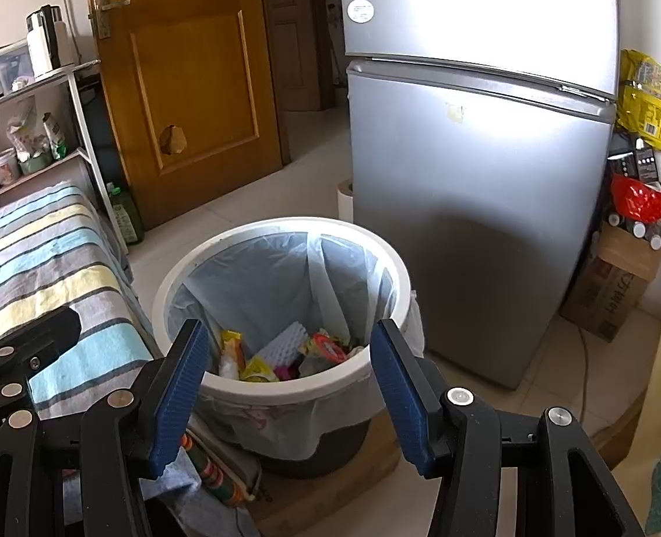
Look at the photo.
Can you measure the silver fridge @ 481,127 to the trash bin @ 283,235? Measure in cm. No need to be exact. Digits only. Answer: 33
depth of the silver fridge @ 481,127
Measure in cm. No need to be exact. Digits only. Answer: 47
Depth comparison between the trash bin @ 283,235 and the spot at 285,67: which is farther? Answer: spot at 285,67
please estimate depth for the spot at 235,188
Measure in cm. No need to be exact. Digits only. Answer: 158
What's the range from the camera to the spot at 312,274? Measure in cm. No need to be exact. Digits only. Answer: 44
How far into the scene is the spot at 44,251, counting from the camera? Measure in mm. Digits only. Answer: 315
